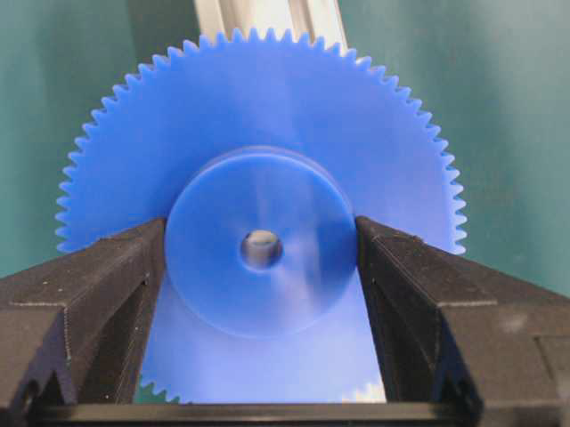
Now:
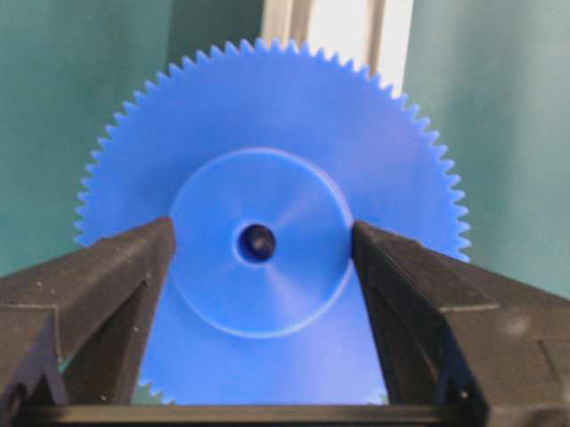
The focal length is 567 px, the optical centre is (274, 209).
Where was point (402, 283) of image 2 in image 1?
on the gripper
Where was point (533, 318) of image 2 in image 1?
on the gripper
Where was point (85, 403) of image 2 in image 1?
on the gripper
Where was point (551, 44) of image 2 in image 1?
out of view
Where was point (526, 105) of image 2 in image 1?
[481, 22]
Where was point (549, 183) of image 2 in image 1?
[534, 86]
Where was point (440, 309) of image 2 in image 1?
on the gripper
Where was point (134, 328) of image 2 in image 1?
on the gripper
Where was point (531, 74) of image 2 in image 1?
out of view
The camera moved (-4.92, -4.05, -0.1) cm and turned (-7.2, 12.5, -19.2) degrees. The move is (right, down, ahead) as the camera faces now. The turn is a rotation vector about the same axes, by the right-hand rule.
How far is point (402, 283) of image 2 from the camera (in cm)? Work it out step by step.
In image 1: it moves with the camera, so can't triangulate
Depth ≈ 12.1 cm
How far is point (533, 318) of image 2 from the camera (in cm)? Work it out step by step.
In image 1: it moves with the camera, so can't triangulate
Depth ≈ 9.2 cm
